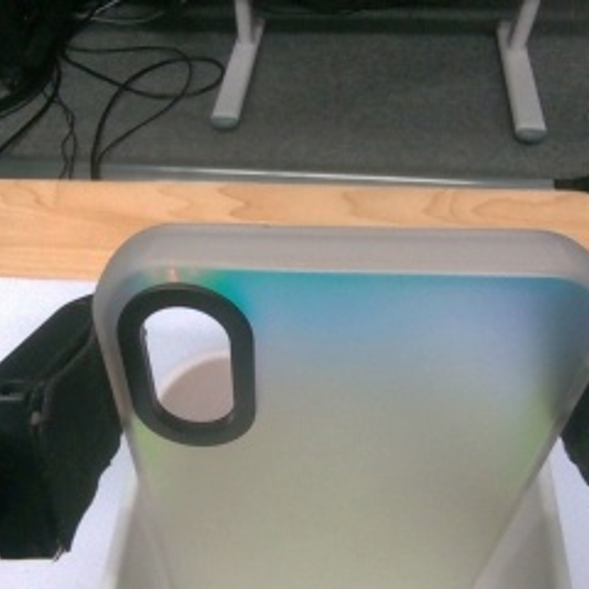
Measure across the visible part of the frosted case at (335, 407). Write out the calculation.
Actual size ≈ 6.5 cm
Endpoints: (119, 407), (573, 407)
Apparent size = 573 - 119 = 454 px
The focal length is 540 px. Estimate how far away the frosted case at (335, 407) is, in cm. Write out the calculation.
Distance = focal length * actual size / apparent size = 540 * 6.5 / 454 = 7.7 cm
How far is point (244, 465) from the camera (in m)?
0.083
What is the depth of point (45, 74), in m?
1.514
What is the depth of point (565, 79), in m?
1.444
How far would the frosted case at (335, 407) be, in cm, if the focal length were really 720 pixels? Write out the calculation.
Distance = focal length * actual size / apparent size = 720 * 6.5 / 454 = 10.3 cm
